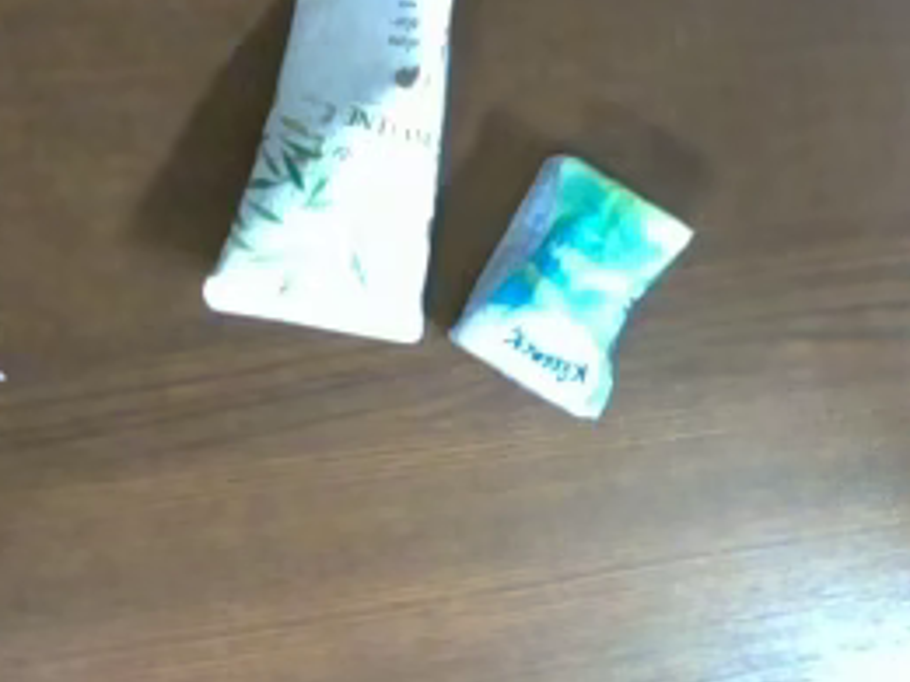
What gripper opening do I need for the green packet at pixel column 586, row 246? Answer in a sentence.
Answer:
I'd say 4.7 cm.
Need to know how long the green packet at pixel column 586, row 246 is before moving on. Tell me briefly.
Answer:
About 7.1 cm, I think.
